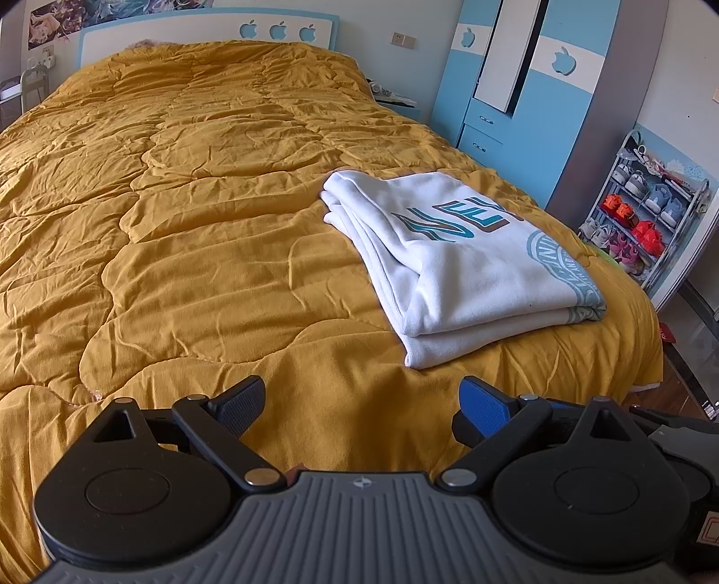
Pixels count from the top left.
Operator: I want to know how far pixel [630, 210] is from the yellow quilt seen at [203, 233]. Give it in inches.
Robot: Roughly 82.8 in.
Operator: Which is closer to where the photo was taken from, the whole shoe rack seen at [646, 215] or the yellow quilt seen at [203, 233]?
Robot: The yellow quilt.
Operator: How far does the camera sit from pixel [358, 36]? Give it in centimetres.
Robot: Roughly 159.0 cm.
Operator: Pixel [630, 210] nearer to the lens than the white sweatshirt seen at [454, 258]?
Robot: No.
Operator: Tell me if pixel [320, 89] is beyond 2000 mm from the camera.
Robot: No.
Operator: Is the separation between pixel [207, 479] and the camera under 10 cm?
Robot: Yes.
